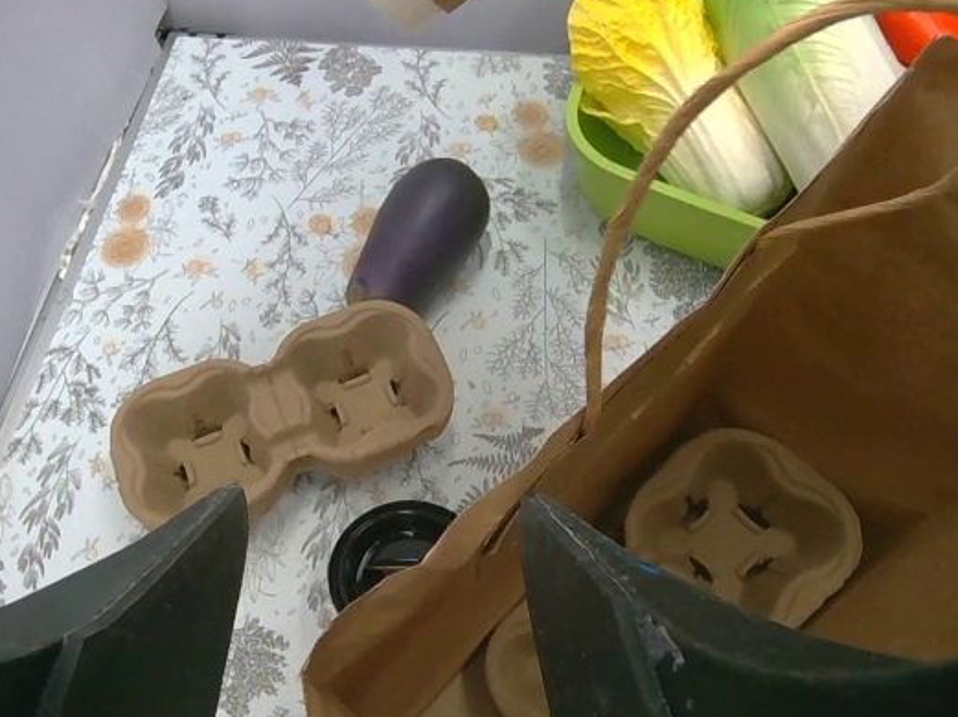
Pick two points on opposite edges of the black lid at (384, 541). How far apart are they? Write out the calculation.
Actual span ≈ 7.5 cm
Edge pixels: (329, 576), (440, 507)
Apparent span = sqrt((440 - 329)^2 + (576 - 507)^2) = 131 px
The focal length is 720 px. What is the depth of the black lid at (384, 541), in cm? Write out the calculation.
Depth = focal length * actual span / apparent span = 720 * 7.5 / 131 = 41.2 cm
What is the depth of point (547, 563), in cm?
12.4
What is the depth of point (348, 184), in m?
0.602
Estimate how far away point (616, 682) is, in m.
0.087
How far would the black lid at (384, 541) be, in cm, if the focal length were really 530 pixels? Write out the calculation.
Depth = focal length * actual span / apparent span = 530 * 7.5 / 131 = 30.3 cm
